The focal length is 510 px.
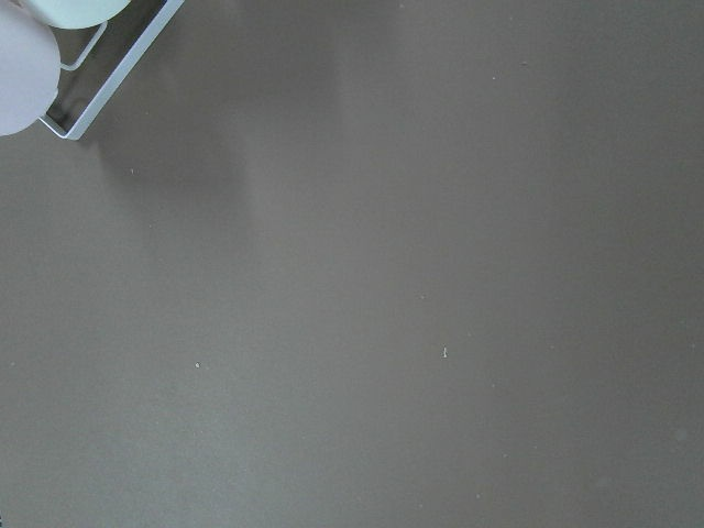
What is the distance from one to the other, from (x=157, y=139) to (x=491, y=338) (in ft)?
0.92

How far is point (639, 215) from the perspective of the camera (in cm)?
34.8

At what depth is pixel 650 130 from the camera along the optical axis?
0.34 m

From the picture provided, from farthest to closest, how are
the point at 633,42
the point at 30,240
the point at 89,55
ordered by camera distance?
the point at 30,240, the point at 89,55, the point at 633,42

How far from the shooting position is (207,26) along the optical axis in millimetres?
355

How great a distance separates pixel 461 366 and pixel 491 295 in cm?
5.7

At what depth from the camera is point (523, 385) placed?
1.218 feet

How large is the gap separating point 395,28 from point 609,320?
0.25m

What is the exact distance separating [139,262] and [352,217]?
0.537ft

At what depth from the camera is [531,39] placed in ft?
1.11

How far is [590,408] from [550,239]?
0.418ft

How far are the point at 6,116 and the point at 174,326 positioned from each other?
7.01 inches

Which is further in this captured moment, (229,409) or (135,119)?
(229,409)

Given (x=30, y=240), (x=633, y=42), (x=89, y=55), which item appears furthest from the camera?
(x=30, y=240)

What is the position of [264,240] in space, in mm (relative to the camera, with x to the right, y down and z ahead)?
(-64, -19, 372)

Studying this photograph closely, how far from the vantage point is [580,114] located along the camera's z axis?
0.34 metres

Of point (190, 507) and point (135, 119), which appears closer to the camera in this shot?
point (135, 119)

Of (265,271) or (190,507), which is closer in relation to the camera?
(265,271)

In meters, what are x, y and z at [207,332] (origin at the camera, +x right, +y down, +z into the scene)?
(-0.109, 0.050, 0.386)

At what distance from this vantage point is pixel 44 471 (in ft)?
1.36

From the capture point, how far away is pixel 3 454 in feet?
1.36

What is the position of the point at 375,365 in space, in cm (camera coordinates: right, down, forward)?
(1.7, 7.3, 37.9)

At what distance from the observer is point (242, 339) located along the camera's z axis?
0.38m
